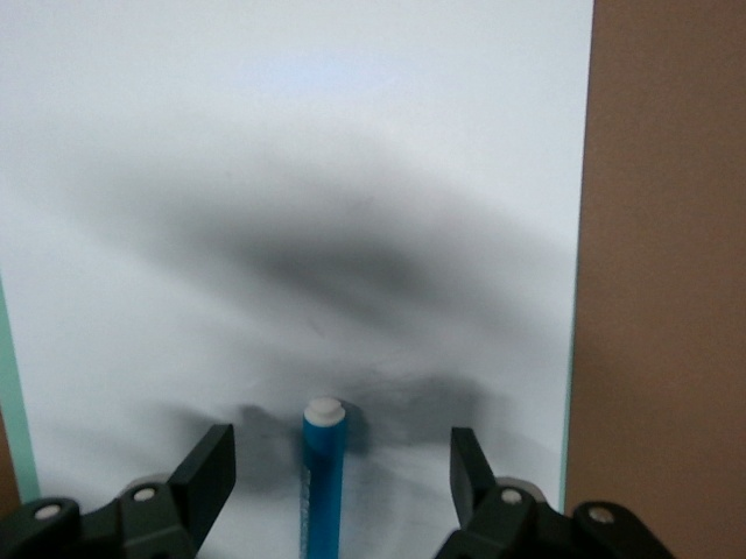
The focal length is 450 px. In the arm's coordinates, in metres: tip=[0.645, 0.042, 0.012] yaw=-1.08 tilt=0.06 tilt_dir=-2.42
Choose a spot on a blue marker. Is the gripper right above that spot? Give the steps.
Blue marker: at (323, 485)
Going straight down, the gripper lands at: (346, 436)
Offset right in the picture ≈ -0.009 m
Offset up in the picture ≈ -0.019 m
Picture right, in the arm's axes = (cos(yaw), sin(yaw)) = (cos(-1.08), sin(-1.08)) = (0.471, -0.882)
Picture up, in the arm's axes = (-sin(yaw), cos(yaw)) = (0.882, 0.471)
Move = offset right × picture right + offset up × picture up = -0.009 × (0.471, -0.882) + (-0.019) × (0.882, 0.471) = (-0.021, -0.001) m
Goal = tip + move = (0.645, 0.042) + (-0.021, -0.001) = (0.624, 0.041) m
Length of the move = √((-0.021)² + (-0.001)²) = 0.021 m
Lined up (within 0.02 m)? 0.021 ≥ 0.02, so no
